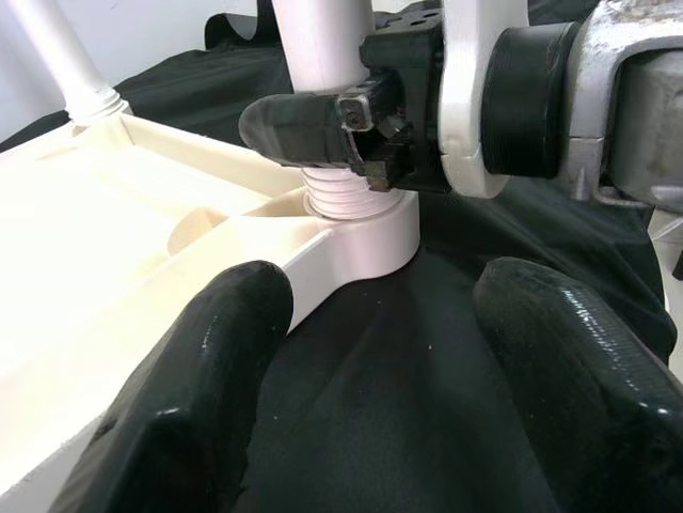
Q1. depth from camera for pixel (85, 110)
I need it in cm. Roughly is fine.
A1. 38

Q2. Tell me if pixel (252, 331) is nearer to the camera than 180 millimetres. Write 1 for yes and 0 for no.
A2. 1

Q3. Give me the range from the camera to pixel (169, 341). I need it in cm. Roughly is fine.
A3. 7

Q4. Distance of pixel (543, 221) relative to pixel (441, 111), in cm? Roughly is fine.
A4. 14

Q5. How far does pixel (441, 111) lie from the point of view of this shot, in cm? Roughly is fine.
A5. 13

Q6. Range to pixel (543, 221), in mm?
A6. 235

